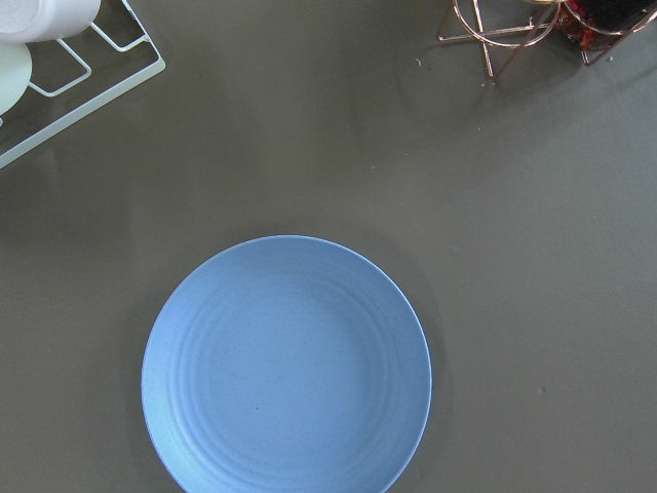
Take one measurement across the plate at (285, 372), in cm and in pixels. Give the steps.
Real size ~ 22.4 cm
Edge pixels: (143, 364), (429, 364)
Apparent size = 429 - 143 = 286 px
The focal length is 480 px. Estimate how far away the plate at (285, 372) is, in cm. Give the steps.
Depth = focal length * real size / apparent size = 480 * 22.4 / 286 = 37.6 cm
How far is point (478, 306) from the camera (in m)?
0.405
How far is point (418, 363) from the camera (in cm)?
38.3
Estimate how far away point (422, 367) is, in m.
0.381
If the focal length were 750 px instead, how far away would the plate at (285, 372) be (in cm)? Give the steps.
Depth = focal length * real size / apparent size = 750 * 22.4 / 286 = 58.7 cm
